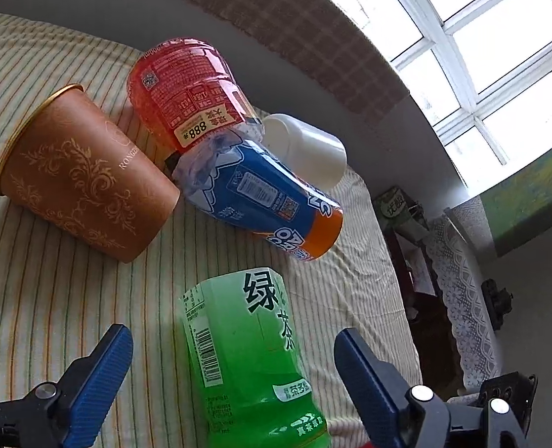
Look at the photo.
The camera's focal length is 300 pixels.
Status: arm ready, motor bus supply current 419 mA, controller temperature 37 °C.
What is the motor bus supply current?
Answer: 419 mA
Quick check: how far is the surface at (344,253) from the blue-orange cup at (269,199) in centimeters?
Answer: 17.6 cm
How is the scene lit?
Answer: Bright daylight comes through the windows in the upper right, while the wall nearby is darker.
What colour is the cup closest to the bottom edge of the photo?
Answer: Green
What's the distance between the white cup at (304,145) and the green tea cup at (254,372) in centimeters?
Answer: 20.9 cm
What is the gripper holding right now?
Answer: Nothing, it is open
